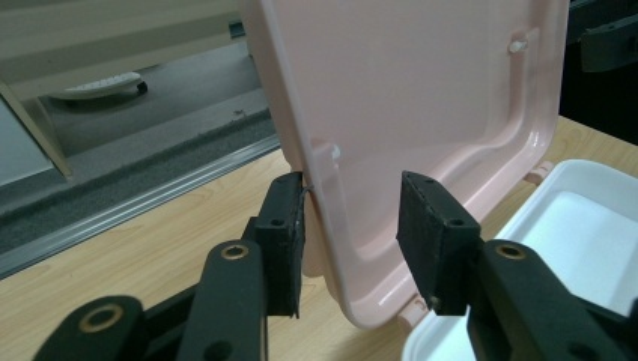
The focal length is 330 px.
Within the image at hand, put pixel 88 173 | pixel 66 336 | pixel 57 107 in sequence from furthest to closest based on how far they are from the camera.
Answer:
pixel 57 107, pixel 88 173, pixel 66 336

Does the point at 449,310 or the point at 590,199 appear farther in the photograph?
the point at 590,199

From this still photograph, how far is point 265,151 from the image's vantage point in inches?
53.90

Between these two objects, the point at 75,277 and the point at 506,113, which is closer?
the point at 506,113

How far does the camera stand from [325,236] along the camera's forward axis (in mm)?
127

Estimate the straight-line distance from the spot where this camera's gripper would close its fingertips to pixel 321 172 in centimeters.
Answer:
1.5

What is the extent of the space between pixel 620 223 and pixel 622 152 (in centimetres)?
30.5

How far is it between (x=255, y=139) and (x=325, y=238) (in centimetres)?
134.5

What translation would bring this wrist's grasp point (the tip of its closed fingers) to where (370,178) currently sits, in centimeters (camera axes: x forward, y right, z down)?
(6.0, 1.8, -0.9)

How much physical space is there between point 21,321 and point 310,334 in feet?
0.799

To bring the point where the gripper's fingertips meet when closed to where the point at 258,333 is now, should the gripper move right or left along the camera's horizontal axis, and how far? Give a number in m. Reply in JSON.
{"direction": "left", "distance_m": 0.019}

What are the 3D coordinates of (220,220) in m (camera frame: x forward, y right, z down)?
(0.355, -0.107, 0.043)

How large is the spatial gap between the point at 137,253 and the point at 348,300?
260 millimetres

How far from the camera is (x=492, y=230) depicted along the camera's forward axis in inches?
13.61

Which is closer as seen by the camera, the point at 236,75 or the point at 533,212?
the point at 533,212

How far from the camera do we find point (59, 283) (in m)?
0.298

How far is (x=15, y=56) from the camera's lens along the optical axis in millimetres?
975

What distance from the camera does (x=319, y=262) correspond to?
0.148 meters

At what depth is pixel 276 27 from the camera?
0.086 meters

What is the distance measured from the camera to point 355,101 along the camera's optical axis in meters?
0.157

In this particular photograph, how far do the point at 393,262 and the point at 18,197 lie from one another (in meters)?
1.473

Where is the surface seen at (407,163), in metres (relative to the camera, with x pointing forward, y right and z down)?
(0.188, 0.050, -0.010)

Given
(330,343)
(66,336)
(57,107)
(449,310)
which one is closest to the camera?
(66,336)

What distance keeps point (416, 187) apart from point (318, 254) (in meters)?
0.067

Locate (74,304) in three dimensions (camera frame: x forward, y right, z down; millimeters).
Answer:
(284, -215, 109)

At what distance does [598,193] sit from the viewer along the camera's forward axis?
0.751 feet

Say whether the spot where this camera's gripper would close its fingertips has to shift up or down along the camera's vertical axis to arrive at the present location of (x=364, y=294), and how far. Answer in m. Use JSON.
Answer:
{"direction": "down", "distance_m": 0.052}
